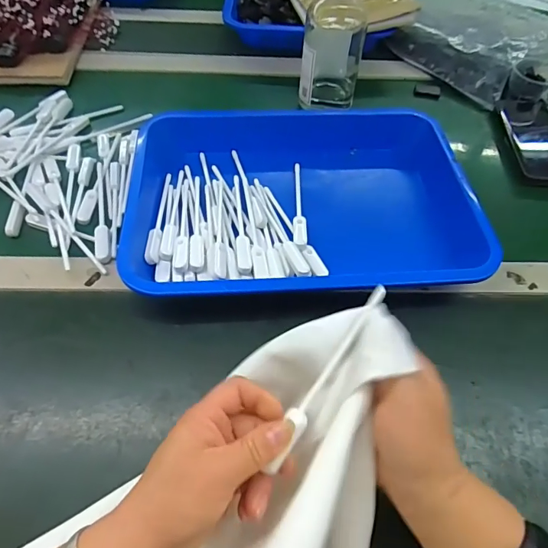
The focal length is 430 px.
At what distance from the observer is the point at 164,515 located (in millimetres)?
234

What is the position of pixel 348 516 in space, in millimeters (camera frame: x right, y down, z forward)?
(50, 162, 284)

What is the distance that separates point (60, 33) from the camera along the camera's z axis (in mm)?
620

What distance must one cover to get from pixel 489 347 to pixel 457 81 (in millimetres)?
439

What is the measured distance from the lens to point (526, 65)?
0.63 meters

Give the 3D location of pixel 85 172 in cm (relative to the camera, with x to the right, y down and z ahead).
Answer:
(-22.2, -12.0, 50.2)

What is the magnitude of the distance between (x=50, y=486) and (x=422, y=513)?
0.866ft

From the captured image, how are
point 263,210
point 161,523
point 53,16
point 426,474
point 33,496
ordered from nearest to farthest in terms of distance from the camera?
1. point 161,523
2. point 426,474
3. point 33,496
4. point 263,210
5. point 53,16

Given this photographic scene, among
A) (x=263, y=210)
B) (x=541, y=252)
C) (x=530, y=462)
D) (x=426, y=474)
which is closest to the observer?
(x=426, y=474)

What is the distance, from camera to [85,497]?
31.4cm

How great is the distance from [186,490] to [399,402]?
0.14m

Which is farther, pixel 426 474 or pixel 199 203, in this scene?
pixel 199 203

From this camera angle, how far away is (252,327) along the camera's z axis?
41.3cm

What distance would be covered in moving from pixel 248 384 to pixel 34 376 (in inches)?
8.09

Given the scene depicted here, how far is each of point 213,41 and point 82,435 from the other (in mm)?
656

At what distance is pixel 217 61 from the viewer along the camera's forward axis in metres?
0.64

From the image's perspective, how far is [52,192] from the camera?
481 millimetres

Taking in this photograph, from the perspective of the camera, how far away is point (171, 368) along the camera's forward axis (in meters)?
0.38

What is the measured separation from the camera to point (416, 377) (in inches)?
10.62

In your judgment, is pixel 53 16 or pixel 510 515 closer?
pixel 510 515

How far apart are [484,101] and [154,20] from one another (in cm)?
55.5

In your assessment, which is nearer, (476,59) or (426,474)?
(426,474)

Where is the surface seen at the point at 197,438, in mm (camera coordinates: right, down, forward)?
(-47, 100, 260)
